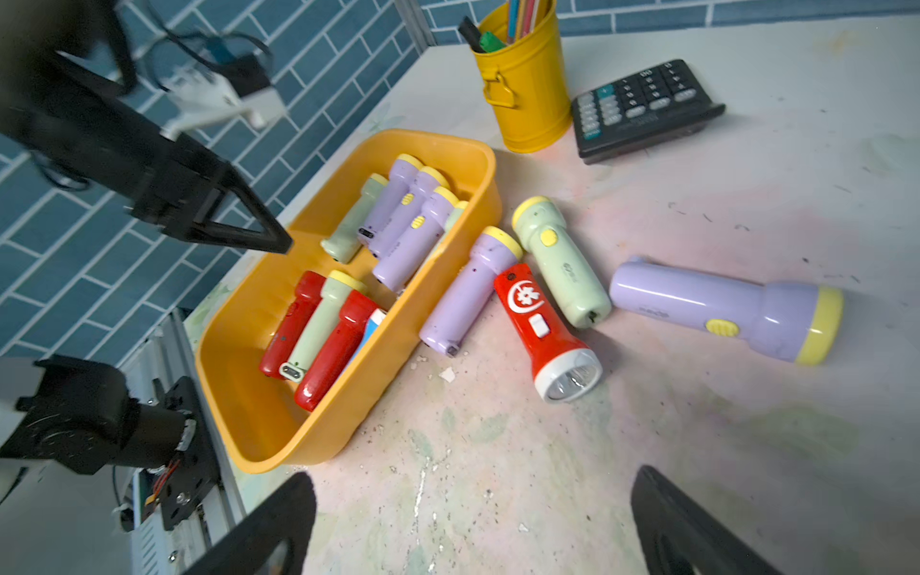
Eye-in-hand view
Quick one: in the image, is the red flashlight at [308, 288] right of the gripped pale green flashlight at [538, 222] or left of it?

left

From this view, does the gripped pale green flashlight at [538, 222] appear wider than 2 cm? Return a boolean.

true

